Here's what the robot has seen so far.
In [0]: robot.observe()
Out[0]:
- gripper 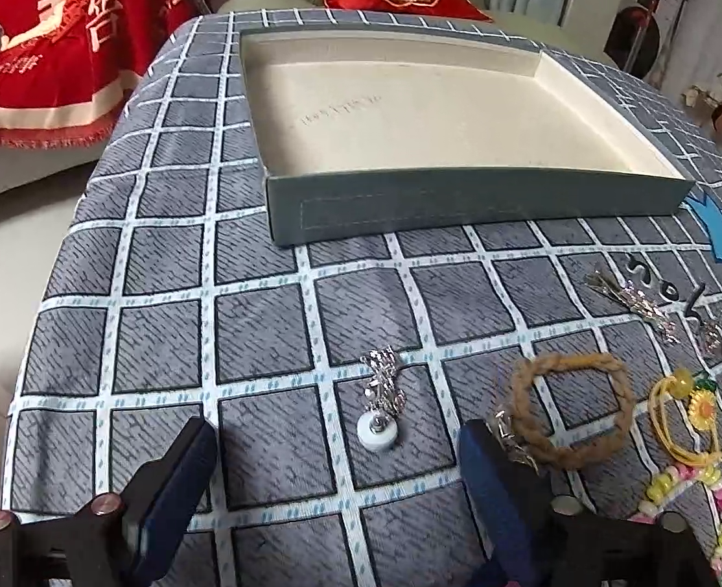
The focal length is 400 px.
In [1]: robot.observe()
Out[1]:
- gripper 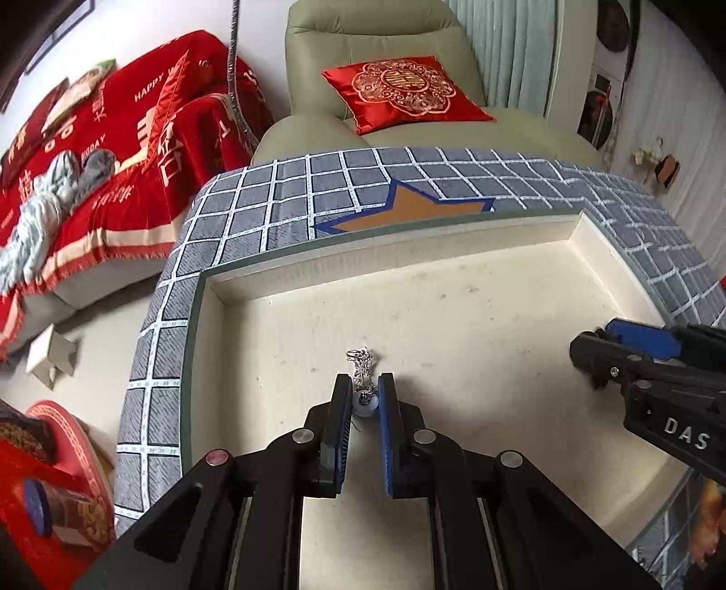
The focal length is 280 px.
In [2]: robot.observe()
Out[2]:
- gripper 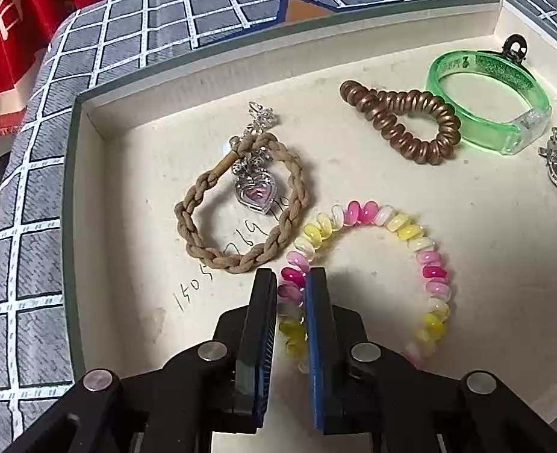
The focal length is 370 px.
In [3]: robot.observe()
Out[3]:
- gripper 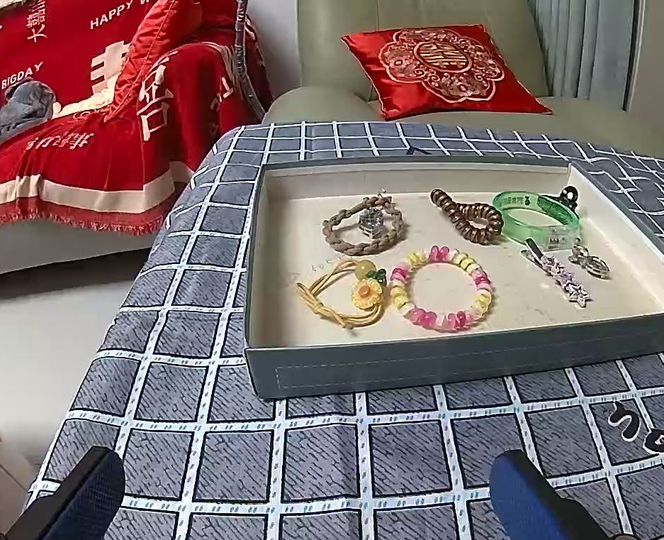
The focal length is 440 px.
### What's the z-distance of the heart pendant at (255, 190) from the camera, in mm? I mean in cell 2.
158 millimetres

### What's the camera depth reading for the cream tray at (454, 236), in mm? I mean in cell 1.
170 millimetres

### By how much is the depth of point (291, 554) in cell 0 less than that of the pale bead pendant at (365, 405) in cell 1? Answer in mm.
29 millimetres

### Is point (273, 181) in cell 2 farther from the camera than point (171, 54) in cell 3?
no

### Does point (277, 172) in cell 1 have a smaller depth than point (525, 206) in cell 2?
no

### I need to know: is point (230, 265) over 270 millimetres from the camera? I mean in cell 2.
no

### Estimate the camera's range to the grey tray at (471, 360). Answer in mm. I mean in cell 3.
200 millimetres

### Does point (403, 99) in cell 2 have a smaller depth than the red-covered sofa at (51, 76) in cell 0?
yes

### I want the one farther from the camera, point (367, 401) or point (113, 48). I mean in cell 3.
point (113, 48)

